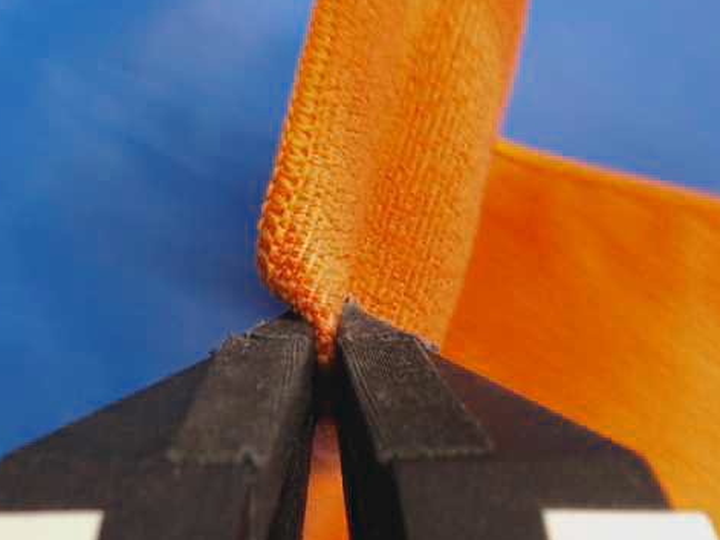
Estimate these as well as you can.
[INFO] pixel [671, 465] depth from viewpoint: 245 mm.
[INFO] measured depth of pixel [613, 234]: 277 mm.
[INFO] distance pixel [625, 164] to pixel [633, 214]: 29 mm.
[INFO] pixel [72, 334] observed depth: 274 mm.
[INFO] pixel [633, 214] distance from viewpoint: 280 mm.
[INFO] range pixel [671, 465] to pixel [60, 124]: 211 mm.
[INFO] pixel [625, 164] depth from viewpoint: 303 mm.
